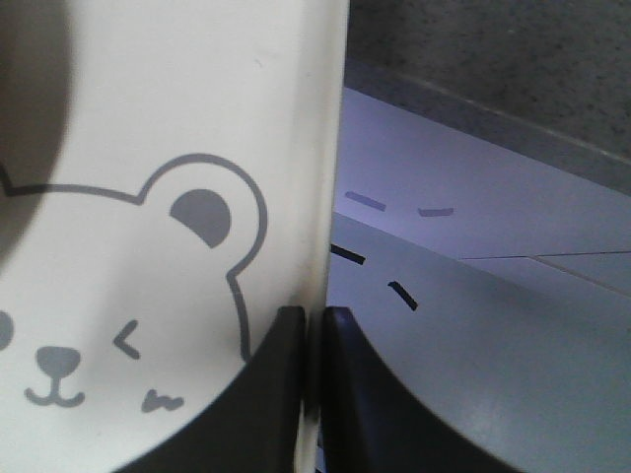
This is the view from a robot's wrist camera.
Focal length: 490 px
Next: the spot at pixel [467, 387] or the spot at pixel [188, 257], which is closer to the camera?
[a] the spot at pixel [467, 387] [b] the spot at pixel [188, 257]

[b] the spot at pixel [188, 257]

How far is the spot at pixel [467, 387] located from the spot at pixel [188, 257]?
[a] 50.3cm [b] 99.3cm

[b] 99.3cm

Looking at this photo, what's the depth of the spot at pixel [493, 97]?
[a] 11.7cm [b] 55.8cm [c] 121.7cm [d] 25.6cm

[d] 25.6cm

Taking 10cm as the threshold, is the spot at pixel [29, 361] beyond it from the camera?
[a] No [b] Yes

[b] Yes

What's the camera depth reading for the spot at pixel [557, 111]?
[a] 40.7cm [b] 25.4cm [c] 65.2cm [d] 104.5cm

[b] 25.4cm

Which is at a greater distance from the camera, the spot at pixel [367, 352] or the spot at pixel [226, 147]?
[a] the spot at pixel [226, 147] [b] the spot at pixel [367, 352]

[a] the spot at pixel [226, 147]

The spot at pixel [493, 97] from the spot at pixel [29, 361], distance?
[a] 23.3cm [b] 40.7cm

[a] 23.3cm

